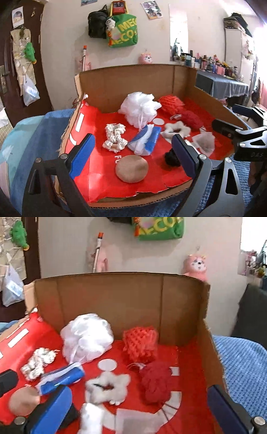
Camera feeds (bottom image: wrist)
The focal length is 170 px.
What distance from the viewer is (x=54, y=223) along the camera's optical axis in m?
1.156

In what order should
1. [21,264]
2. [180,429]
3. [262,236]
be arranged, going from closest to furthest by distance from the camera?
[180,429]
[262,236]
[21,264]

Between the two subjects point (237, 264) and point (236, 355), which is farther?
point (237, 264)

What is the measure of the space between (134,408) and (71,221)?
146.1 centimetres

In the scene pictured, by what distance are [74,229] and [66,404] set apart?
144.3 cm

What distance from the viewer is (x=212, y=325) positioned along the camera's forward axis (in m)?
1.252

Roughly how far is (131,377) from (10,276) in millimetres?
1252

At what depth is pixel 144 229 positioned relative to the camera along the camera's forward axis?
36.67 inches

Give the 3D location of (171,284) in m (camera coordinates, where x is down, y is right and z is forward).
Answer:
(-0.070, 0.064, 0.269)

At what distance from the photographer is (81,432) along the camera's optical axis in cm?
14.3

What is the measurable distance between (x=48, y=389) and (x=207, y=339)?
0.756ft

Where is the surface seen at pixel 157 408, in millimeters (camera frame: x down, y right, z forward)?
(107, 31, 192)

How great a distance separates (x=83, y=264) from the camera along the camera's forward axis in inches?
50.45

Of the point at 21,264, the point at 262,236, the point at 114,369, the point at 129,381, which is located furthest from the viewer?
the point at 21,264

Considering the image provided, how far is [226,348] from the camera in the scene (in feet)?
1.027

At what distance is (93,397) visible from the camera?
0.624ft

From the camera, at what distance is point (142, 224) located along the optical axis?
91.5cm

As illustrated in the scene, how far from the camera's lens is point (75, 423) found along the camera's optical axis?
0.167 metres

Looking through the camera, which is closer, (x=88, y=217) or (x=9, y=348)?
(x=9, y=348)

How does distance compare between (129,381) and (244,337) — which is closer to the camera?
(129,381)

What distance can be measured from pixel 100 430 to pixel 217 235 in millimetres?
1268

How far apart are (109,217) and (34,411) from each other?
1.214m

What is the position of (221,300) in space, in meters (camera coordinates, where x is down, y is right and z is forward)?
(-0.208, 0.680, 1.142)
